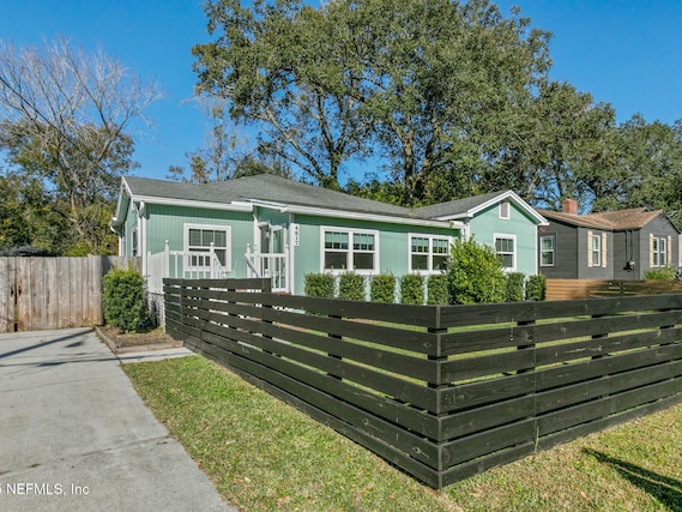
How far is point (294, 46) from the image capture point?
71.1 feet

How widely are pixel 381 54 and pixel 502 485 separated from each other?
2321 cm

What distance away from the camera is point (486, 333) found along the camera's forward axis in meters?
2.71

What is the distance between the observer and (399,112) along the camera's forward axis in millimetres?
22777

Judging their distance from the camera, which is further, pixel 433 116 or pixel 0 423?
pixel 433 116

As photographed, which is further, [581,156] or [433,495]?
[581,156]

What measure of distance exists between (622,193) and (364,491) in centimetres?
3661

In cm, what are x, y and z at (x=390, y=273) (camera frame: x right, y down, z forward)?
(145, 53, 1229)

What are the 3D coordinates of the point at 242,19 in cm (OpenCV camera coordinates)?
(-542, -1303, 2304)

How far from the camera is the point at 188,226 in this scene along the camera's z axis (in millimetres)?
11085

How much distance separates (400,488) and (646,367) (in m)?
2.73

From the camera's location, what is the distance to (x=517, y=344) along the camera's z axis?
2.86 m

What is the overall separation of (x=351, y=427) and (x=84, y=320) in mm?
8967

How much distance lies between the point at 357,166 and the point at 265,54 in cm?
868

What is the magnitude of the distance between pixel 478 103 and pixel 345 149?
8.23 m

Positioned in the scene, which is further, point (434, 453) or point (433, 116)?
point (433, 116)

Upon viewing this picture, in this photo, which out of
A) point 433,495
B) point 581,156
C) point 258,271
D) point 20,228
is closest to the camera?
point 433,495

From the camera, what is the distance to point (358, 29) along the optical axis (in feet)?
73.2

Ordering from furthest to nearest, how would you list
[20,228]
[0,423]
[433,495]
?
1. [20,228]
2. [0,423]
3. [433,495]

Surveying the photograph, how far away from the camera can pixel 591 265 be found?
19371 millimetres

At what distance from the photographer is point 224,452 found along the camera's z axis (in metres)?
3.15

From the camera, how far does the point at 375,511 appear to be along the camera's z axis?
2.36m

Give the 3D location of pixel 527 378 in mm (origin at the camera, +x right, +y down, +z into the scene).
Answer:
(1288, 842, 2871)
